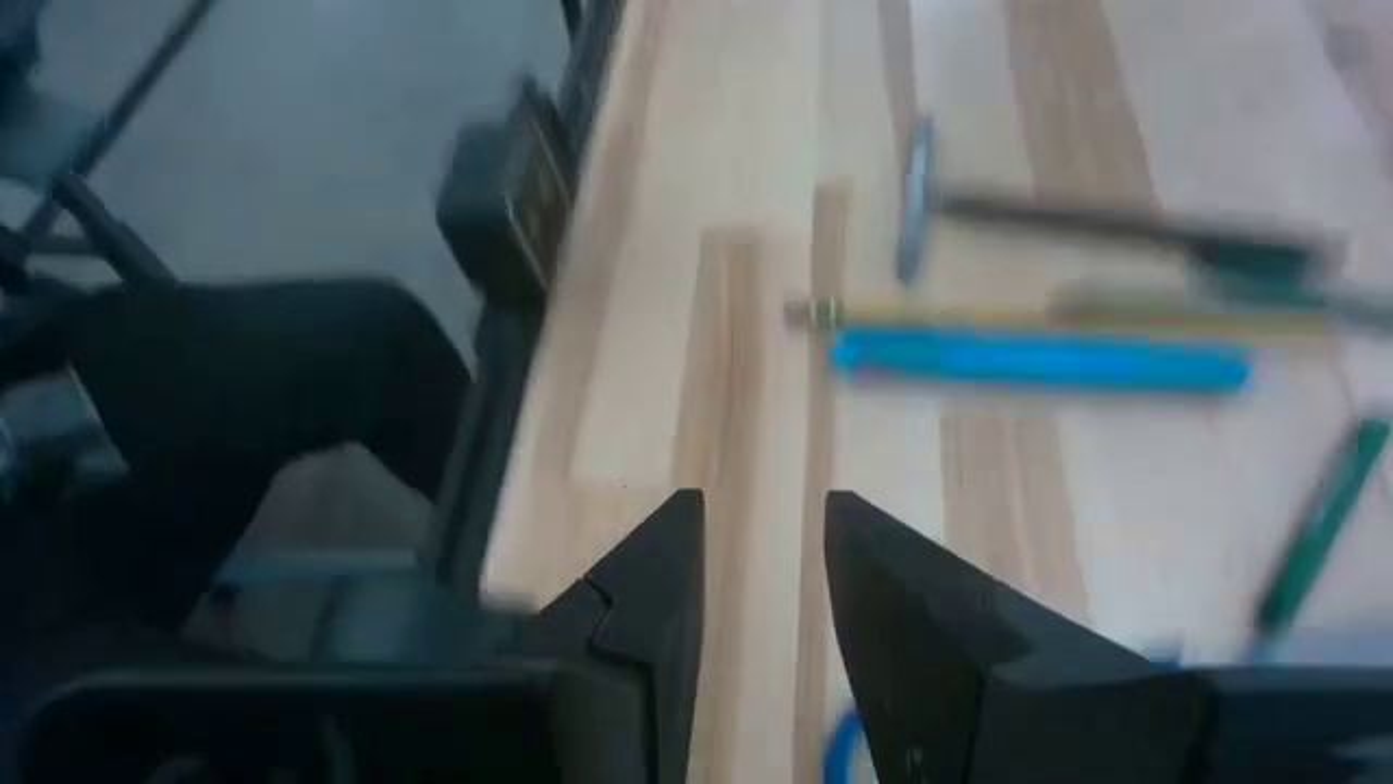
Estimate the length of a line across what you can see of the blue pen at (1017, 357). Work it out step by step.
Real size ≈ 13.3 cm
Edges: (833, 347), (1248, 371)
Size in the image = √((1248 − 833)² + (371 − 347)²) = 416 px
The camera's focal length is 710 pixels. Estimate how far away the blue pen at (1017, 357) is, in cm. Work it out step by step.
Distance from the camera = focal length × real size / size in the image = 710 × 13.3 / 416 = 22.7 cm
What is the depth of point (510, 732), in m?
0.036
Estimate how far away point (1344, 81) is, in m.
0.301
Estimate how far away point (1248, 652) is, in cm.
19.4
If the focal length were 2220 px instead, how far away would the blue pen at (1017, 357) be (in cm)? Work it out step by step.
Distance from the camera = focal length × real size / size in the image = 2220 × 13.3 / 416 = 71.0 cm
